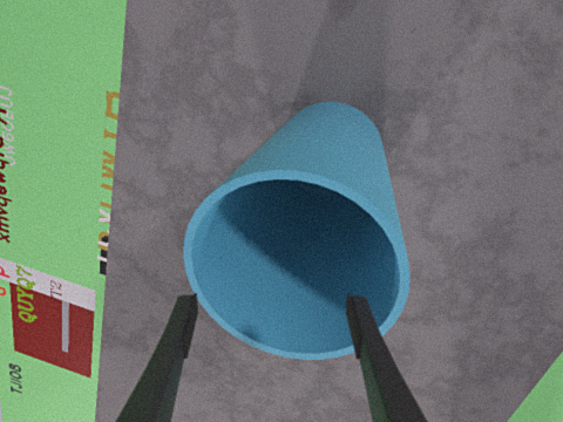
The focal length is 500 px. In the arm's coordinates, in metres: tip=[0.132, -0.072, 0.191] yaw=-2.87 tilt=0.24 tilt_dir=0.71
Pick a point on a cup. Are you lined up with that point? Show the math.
Cup: at (302, 238)
Going straight down, the gripper lands at: (333, 123)
Offset right in the image ≈ -0.008 m
Offset up in the image ≈ -0.043 m
Image right, in the arm's axes = (cos(yaw), sin(yaw)) = (cos(-2.87), sin(-2.87)) = (-0.963, -0.268)
Image up, in the arm's axes = (-sin(yaw), cos(yaw)) = (0.268, -0.963)
Move = offset right · image right + offset up · image up = -0.008 · (-0.963, -0.268) + (-0.043) · (0.268, -0.963) = (-0.004, 0.044) m
Goal = tip + move = (0.132, -0.072) + (-0.004, 0.044) = (0.128, -0.028) m
Distance to move = √((-0.004)² + 0.044²) = 0.044 m
Lined up (within 0.02 m)? 0.044 ≥ 0.02, so no
